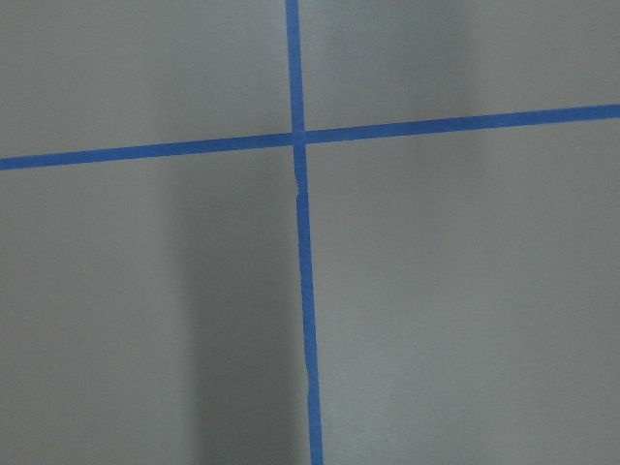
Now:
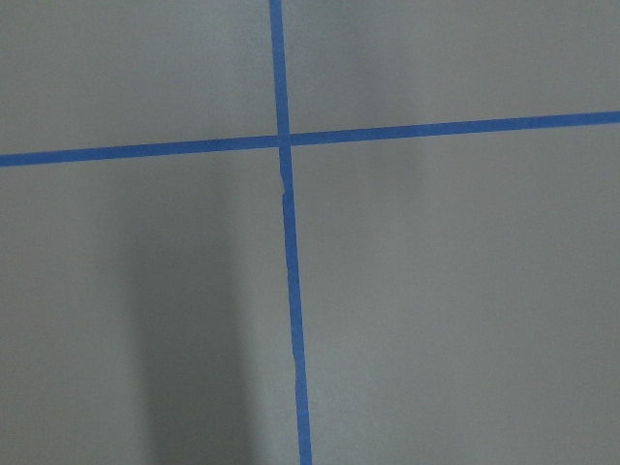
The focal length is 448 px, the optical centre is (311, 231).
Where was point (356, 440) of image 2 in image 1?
[371, 456]
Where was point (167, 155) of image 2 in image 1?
[178, 154]
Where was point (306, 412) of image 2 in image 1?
[319, 424]
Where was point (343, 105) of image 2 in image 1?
[362, 99]
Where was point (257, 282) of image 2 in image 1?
[269, 287]
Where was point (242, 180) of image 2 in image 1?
[255, 180]
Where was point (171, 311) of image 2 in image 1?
[182, 315]
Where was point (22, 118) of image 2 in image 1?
[38, 118]
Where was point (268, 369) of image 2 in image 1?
[280, 378]
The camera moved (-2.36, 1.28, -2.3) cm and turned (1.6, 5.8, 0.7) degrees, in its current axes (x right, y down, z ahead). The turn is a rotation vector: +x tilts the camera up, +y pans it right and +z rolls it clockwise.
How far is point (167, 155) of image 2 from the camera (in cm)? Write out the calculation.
Same point in image 1: (178, 154)
Lens distortion: small
Without the rotation = (178, 154) rotated by (-1.6, -5.8, -0.7) degrees = (127, 166)
Parallax in x = 127 - 167 = -40 px
Pixels from centre = 127 - 311 = -184 px
Depth = (focal length * move right - pixels from centre * move ahead) / parallax = (448 * (-2.36) - (-184) * (-2.3)) / (-40) = (-1057.28 - 423.2) / (-40) = -1480.48 / (-40) = 37.0 cm
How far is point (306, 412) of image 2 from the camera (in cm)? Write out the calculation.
Same point in image 1: (319, 424)
Lens distortion: small
Without the rotation = (319, 424) rotated by (-1.6, -5.8, -0.7) degrees = (276, 440)
Parallax in x = 276 - 306 = -30 px
Pixels from centre = 276 - 311 = -35 px
Depth = (focal length * move right - pixels from centre * move ahead) / parallax = (448 * (-2.36) - (-35) * (-2.3)) / (-30) = (-1057.28 - 80.5) / (-30) = -1137.78 / (-30) = 37.9 cm
